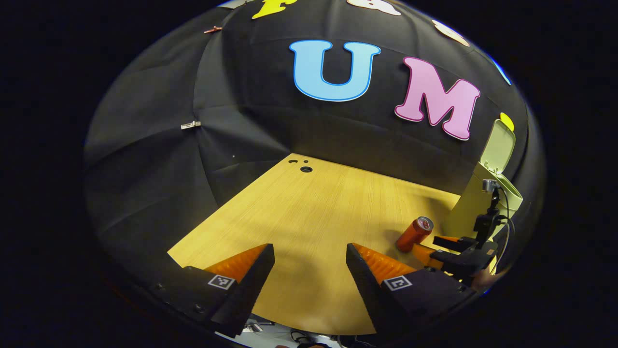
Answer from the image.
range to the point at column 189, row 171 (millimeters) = 560
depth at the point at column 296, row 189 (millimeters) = 557
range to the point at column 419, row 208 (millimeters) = 498
